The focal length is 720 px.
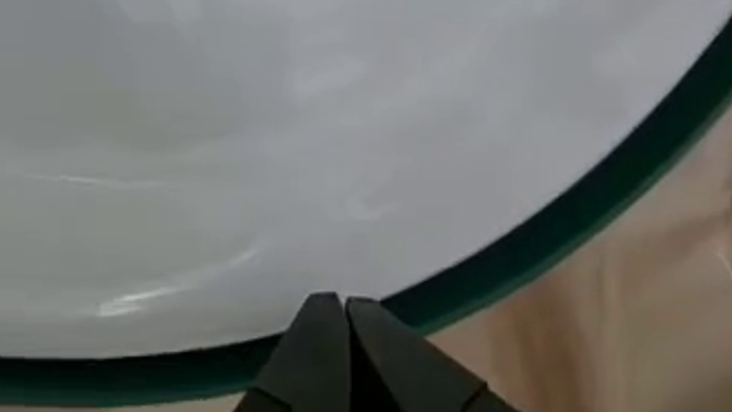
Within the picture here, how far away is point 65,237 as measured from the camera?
13.4cm

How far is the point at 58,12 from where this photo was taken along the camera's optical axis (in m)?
0.120

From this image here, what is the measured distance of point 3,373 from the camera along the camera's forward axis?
133 millimetres

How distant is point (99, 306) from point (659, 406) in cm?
18.1

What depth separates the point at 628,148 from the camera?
187 millimetres

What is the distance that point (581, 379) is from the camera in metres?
0.215

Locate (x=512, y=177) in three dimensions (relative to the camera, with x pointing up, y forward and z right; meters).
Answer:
(0.007, 0.178, 0.034)

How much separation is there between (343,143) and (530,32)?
5.0 centimetres

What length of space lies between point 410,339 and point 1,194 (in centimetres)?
8.3

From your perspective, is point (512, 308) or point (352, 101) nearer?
point (352, 101)

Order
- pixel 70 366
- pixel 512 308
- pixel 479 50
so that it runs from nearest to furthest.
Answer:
1. pixel 70 366
2. pixel 479 50
3. pixel 512 308

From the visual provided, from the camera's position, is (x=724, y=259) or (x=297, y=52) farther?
(x=724, y=259)

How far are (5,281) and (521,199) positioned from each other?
0.388 ft

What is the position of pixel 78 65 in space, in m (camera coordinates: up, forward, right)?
(0.025, 0.125, -0.052)

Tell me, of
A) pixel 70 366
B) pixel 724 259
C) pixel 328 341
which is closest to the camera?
pixel 328 341

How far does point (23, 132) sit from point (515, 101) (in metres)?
0.107

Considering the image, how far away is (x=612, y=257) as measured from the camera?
202 mm

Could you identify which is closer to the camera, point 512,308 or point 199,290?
point 199,290

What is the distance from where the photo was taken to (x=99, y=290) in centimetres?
14.0

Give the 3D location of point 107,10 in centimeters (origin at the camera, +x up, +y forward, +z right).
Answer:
(3.5, 12.3, -4.6)

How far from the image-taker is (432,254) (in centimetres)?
17.5

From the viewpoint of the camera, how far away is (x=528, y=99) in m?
0.172
